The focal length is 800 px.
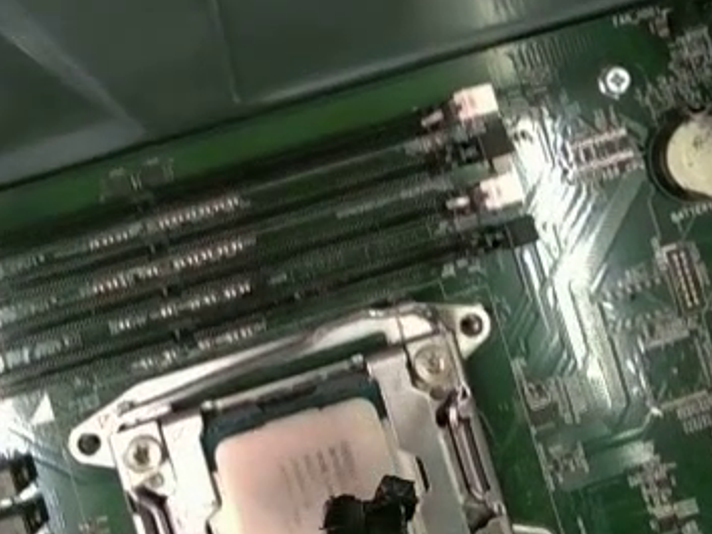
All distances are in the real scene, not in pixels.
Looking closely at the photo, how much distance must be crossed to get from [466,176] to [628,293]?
51 millimetres

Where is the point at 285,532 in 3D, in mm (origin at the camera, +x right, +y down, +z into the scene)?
(-16, 61, 186)

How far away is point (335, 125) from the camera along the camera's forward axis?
19.1 cm

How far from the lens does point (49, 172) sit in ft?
0.610

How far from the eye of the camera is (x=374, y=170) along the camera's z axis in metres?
0.191

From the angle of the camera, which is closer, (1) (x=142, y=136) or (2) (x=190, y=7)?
(2) (x=190, y=7)

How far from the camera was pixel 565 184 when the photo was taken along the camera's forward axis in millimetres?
199

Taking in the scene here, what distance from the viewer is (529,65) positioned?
0.648ft

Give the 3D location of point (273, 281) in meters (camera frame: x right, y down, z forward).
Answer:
(-0.020, 0.003, 0.190)

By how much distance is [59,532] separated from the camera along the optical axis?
188 millimetres

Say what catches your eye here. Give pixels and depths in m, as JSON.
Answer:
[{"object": "motherboard", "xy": [682, 387], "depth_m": 0.203}]

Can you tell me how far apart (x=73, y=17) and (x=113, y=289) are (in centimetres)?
10.0

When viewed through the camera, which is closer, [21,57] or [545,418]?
[21,57]

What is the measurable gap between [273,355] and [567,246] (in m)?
0.077

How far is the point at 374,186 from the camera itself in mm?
191

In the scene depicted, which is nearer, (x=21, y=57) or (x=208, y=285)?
(x=21, y=57)

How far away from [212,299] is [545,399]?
0.277 feet

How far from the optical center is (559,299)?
0.200 m
